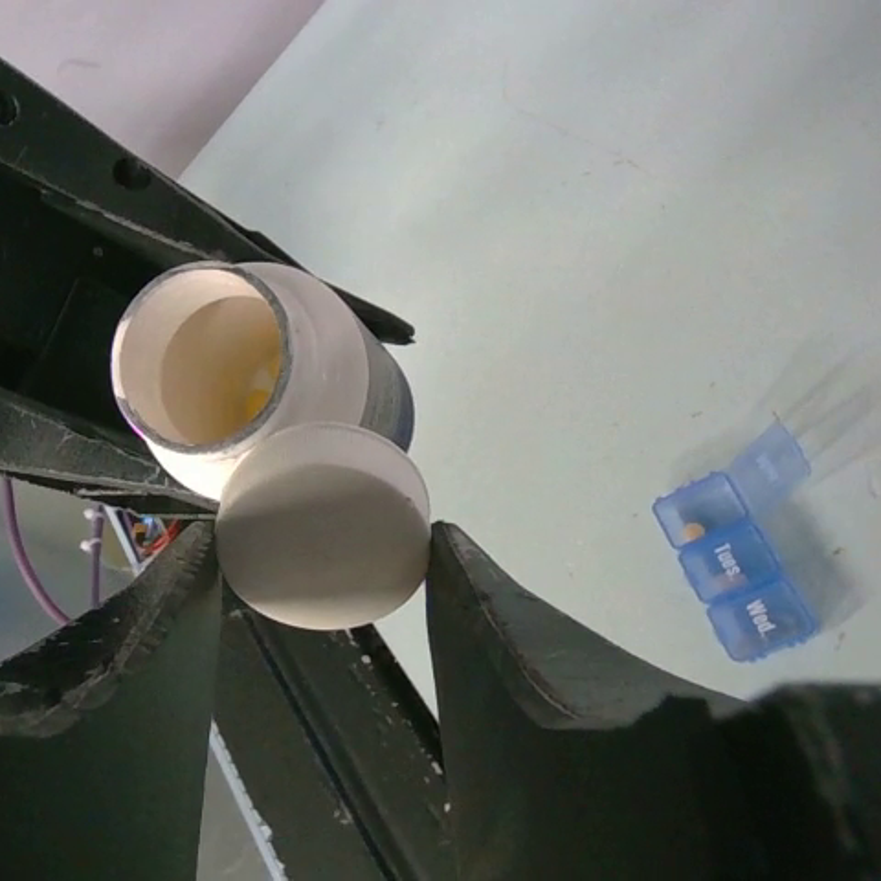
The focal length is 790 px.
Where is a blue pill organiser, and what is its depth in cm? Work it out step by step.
Pixel: (709, 512)
Endpoints: (722, 470), (808, 637)
Size in pixels = √((808 - 722)² + (637 - 470)²) = 188 px
Real size ≈ 8.3 cm
Depth = focal length · real size / size in pixels = 790 · 8.3 / 188 = 34.9 cm
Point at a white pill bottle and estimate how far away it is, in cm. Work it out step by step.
Pixel: (250, 358)
Endpoints: (119, 403), (373, 338)
Size in pixels = √((373 - 119)² + (403 - 338)²) = 262 px
Real size ≈ 5.1 cm
Depth = focal length · real size / size in pixels = 790 · 5.1 / 262 = 15.4 cm
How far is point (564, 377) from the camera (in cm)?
46.7
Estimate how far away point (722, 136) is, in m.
0.457
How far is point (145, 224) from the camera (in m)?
0.196
